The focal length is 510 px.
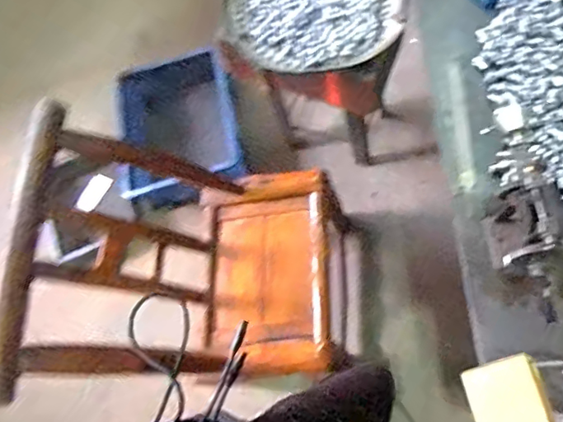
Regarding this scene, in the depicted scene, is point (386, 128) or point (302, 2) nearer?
point (302, 2)

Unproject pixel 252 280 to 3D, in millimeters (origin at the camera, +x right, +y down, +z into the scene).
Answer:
(-49, 135, 1079)

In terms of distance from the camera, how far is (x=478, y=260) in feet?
2.557

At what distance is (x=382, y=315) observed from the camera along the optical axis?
1.390 m

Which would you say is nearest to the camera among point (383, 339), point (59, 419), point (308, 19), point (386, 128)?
point (59, 419)

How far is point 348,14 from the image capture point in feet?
3.378

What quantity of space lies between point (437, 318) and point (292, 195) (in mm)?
532

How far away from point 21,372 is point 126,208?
77.6cm

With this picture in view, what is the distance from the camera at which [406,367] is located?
1344mm

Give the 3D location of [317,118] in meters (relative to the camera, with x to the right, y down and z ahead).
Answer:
(0.110, -0.276, 1.507)

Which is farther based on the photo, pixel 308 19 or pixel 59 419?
pixel 308 19

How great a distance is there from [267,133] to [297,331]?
2.116 ft

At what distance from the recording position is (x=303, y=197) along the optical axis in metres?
1.131

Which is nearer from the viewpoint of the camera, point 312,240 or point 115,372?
point 115,372

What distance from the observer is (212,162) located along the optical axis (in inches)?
58.41

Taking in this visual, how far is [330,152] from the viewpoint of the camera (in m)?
1.526

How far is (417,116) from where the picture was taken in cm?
147.2

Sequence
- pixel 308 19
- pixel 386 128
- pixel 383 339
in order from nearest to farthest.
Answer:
1. pixel 308 19
2. pixel 383 339
3. pixel 386 128

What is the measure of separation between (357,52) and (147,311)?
609 millimetres

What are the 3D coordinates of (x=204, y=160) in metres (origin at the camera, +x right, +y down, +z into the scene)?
(-0.209, -0.149, 1.525)

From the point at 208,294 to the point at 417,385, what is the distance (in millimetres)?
594

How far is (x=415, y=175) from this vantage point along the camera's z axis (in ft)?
4.763

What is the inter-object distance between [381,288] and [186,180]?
0.607 meters
